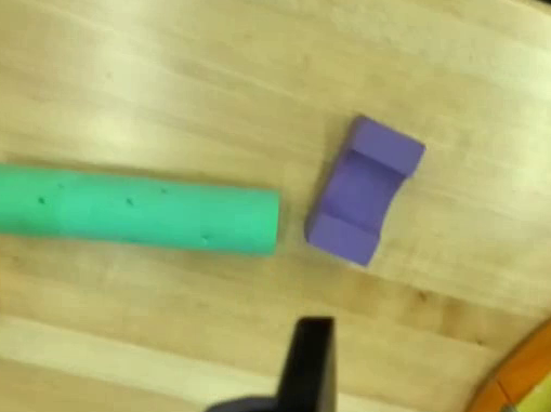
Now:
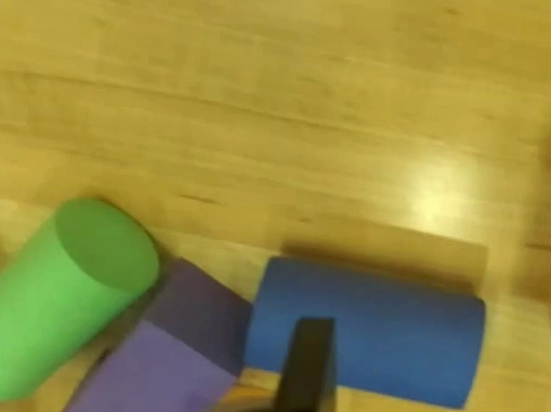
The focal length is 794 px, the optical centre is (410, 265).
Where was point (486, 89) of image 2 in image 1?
out of view
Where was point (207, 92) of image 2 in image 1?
out of view
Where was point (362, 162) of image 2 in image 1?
out of view
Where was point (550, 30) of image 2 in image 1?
out of view
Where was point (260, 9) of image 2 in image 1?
out of view
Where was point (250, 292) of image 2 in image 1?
out of view
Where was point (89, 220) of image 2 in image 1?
out of view
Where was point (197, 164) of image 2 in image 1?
out of view
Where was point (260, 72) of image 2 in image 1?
out of view
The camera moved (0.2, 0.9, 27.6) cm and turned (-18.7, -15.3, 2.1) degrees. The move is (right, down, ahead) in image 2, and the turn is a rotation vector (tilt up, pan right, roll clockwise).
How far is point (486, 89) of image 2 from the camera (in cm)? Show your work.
In image 1: out of view, so can't triangulate
Depth by eye ≈ 24.4 cm
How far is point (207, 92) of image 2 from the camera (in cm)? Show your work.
In image 1: out of view, so can't triangulate
Depth by eye ≈ 25.1 cm
